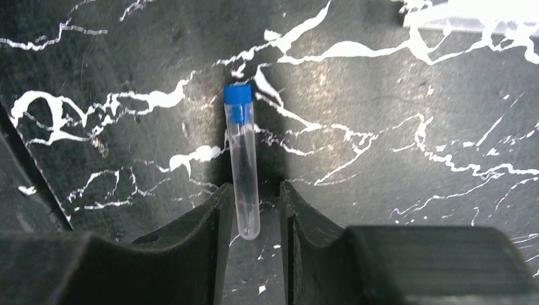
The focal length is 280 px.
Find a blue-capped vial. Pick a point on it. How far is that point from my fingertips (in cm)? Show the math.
Where the fingertips would meet: at (255, 188), depth ≈ 14.9 cm
Blue-capped vial: at (238, 100), depth ≈ 12.7 cm
Ahead = object depth − fingertip depth = 12.7 − 14.9 = -2.2 cm
Right of the fingertips ≈ -0.7 cm
Down from the fingertips ≈ -4.3 cm
Straight-line distance = √(ahead² + right² + down²) = √((-2.2)² + (-0.7)² + (-4.3)²) = 4.9 cm
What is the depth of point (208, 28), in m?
0.124
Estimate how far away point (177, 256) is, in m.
0.062
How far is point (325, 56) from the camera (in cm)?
12.9
